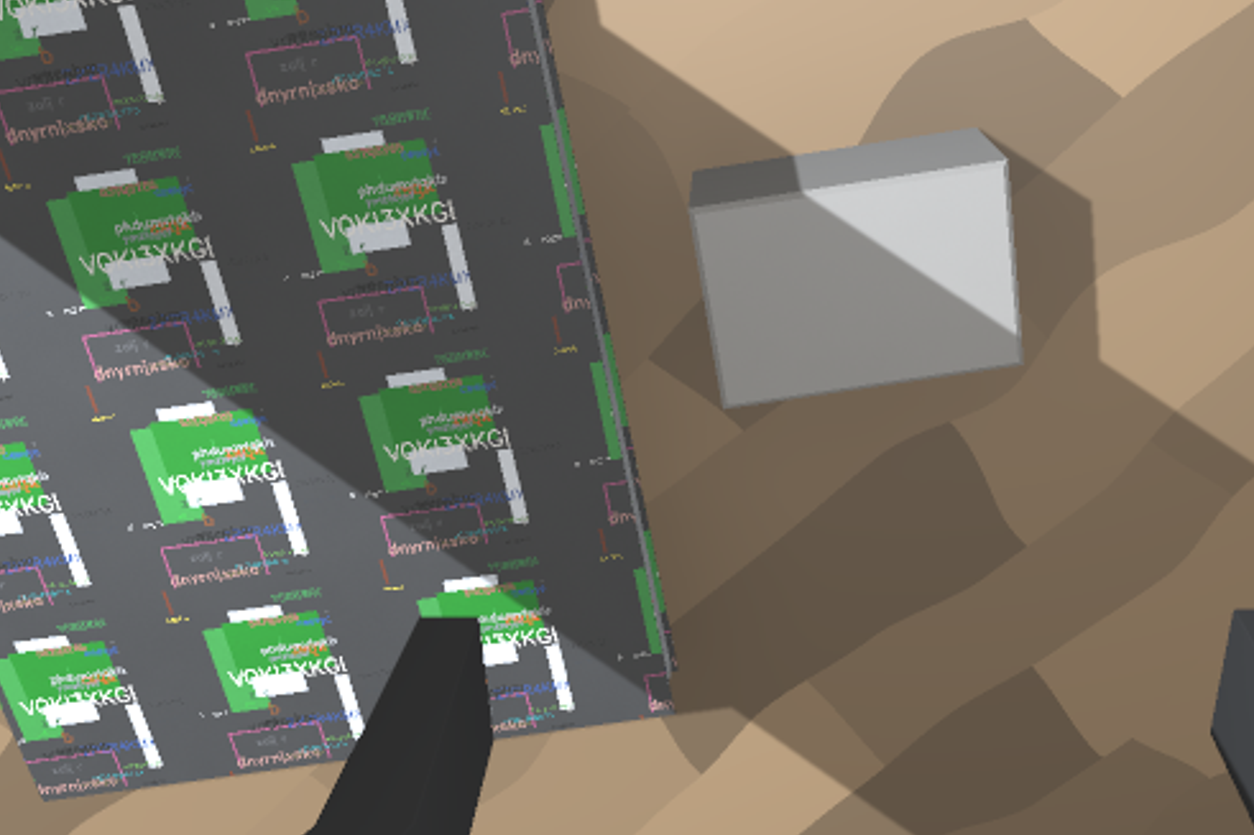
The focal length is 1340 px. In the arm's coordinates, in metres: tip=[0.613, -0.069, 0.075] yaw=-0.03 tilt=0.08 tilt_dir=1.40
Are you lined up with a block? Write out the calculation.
Block: at (856, 266)
Where the gripper would land: (794, 278)
Error right in the picture ≈ 0.012 m
Error up in the picture ≈ 0.002 m
Picture right, in the arm's axes = (cos(yaw), sin(yaw)) = (cos(-0.03), sin(-0.03)) = (1.000, -0.030)
Picture up, in the arm's axes = (-sin(yaw), cos(yaw)) = (0.030, 1.000)
Move = error right * picture right + error up * picture up = 0.012 * (1.000, -0.030) + 0.002 * (0.030, 1.000) = (0.012, 0.002) m
New position = tip + move = (0.613, -0.069) + (0.012, 0.002) = (0.625, -0.067) m
Distance to move = sqrt(0.012^2 + 0.002^2) = 0.012 m
Lined up (within 0.02 m)? 0.012 < 0.02, so yes
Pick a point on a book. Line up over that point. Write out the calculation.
Book: at (279, 379)
Where the gripper would land: (794, 278)
Error right in the picture ≈ -0.108 m
Error up in the picture ≈ -0.026 m
Picture right, in the arm's axes = (cos(yaw), sin(yaw)) = (cos(-0.03), sin(-0.03)) = (1.000, -0.030)
Picture up, in the arm's axes = (-sin(yaw), cos(yaw)) = (0.030, 1.000)
Move = error right * picture right + error up * picture up = -0.108 * (1.000, -0.030) + (-0.026) * (0.030, 1.000) = (-0.109, -0.023) m
New position = tip + move = (0.613, -0.069) + (-0.109, -0.023) = (0.504, -0.092) m
Distance to move = sqrt((-0.109)^2 + (-0.023)^2) = 0.111 m
Already lined up (within 0.02 m)? 0.111 >= 0.02, so no
